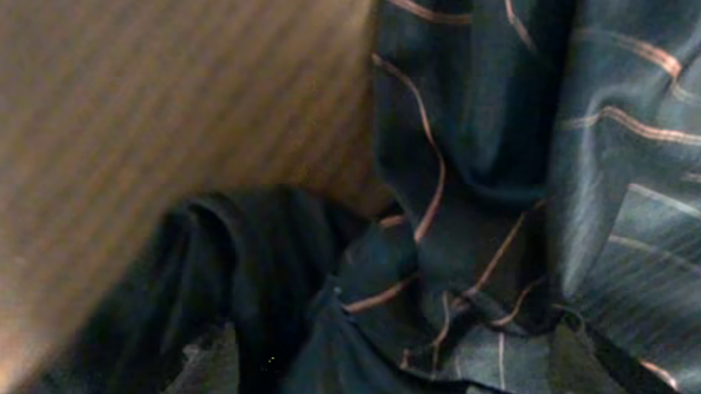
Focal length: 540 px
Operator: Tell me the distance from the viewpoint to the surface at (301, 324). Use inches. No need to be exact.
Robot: 5
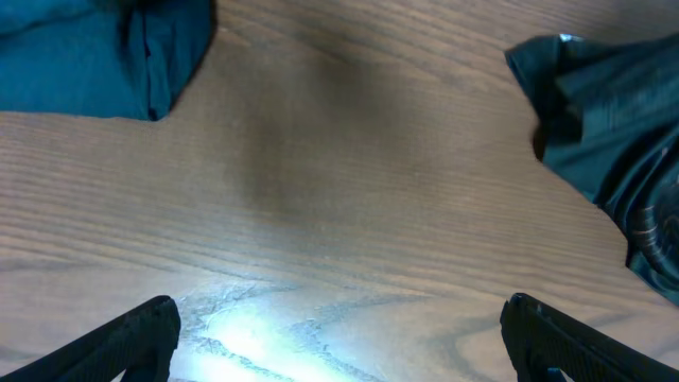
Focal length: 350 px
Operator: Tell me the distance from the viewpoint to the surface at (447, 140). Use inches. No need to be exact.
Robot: 12
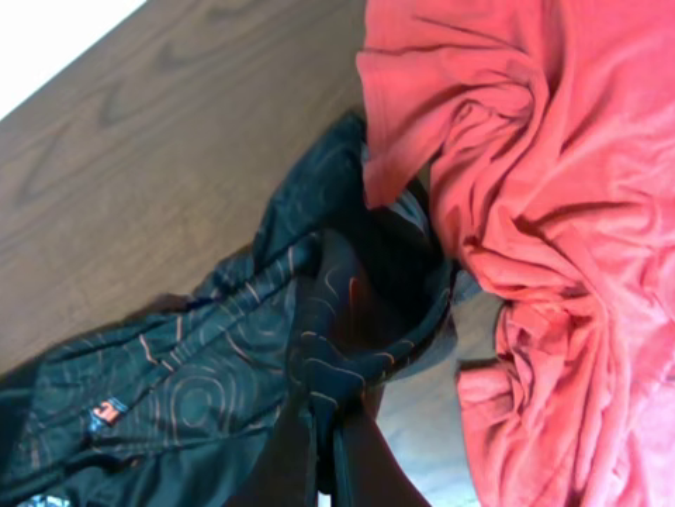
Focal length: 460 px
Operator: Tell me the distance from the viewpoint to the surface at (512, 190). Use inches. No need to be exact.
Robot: 15
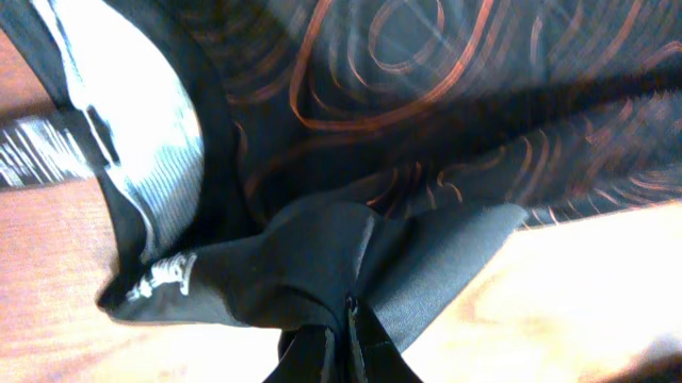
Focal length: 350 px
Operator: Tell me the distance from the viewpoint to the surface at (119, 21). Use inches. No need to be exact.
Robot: 6
